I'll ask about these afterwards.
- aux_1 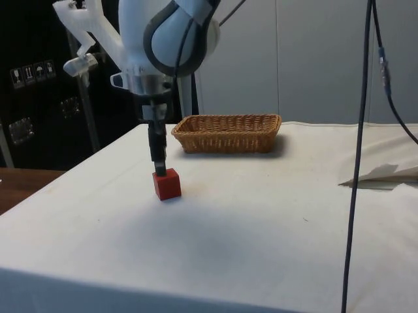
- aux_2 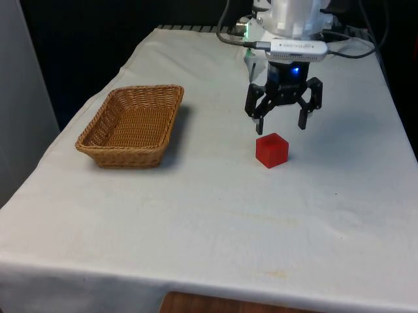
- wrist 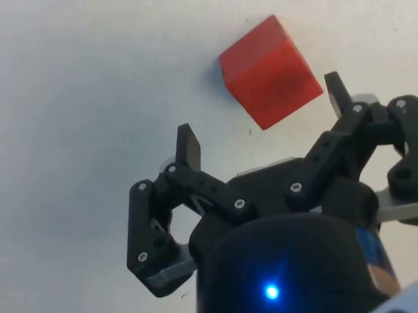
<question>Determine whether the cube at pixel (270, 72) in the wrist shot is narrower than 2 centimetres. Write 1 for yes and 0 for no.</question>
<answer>0</answer>
